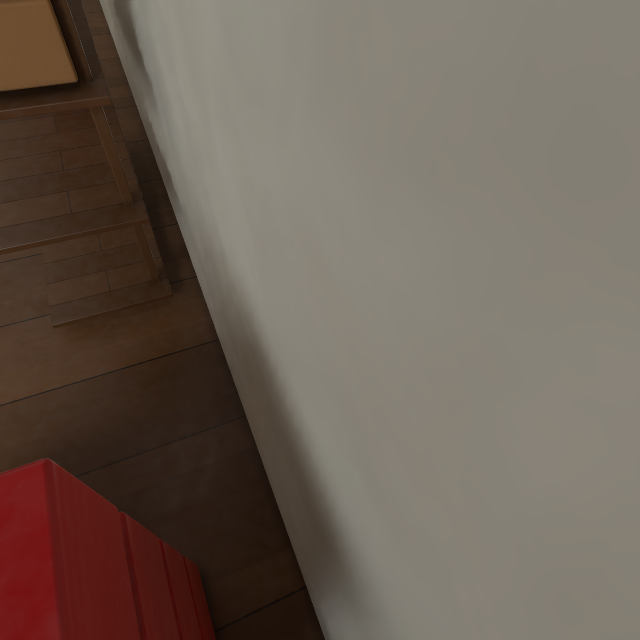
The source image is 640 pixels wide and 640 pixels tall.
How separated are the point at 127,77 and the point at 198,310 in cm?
214.1

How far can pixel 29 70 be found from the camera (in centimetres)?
128.2

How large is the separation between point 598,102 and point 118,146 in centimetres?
224.4

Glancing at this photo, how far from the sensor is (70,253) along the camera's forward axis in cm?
228.3

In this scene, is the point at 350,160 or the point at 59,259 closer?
the point at 350,160

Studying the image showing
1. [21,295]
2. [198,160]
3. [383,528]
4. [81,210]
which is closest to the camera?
[383,528]

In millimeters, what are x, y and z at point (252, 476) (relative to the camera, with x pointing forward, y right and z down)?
(1813, -275, 638)

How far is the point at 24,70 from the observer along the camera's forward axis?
127.8 cm

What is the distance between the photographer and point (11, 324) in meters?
2.115

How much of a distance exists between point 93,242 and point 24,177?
520mm

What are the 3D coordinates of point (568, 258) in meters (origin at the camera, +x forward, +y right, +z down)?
(0.166, 0.093, -0.023)

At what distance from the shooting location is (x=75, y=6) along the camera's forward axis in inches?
66.03

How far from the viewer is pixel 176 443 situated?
186.3cm

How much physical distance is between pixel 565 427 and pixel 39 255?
2.719m

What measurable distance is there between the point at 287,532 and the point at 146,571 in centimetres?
92.9

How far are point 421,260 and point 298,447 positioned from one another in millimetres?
685

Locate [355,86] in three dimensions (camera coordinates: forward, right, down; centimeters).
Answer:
(27.4, 2.2, -14.4)

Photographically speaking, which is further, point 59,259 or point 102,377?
point 59,259

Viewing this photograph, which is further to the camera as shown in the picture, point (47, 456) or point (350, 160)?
point (47, 456)

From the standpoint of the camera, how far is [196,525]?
1695 mm

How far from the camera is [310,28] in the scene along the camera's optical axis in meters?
0.307

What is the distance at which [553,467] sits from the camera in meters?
0.207

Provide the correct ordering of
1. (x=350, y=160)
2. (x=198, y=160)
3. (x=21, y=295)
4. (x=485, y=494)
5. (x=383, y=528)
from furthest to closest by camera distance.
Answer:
(x=21, y=295) > (x=198, y=160) > (x=383, y=528) > (x=350, y=160) > (x=485, y=494)
